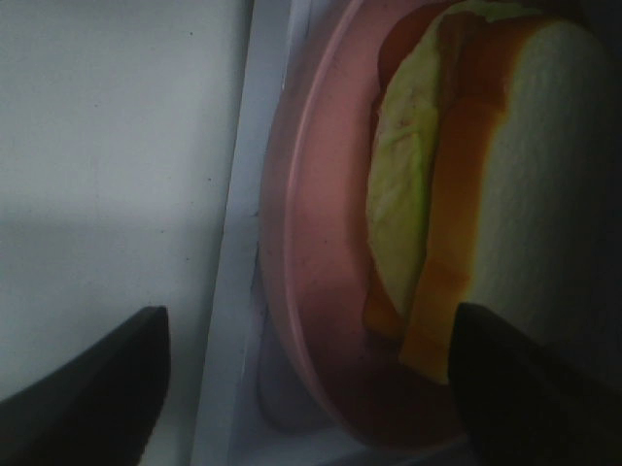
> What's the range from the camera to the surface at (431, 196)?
0.186 m
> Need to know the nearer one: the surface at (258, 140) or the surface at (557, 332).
the surface at (258, 140)
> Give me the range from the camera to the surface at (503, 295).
0.190 m
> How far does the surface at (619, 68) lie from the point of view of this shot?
0.209 m
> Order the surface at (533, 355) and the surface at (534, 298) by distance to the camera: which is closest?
the surface at (533, 355)
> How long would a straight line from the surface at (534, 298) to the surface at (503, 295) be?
0.022 m
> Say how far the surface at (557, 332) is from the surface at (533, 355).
0.149 m
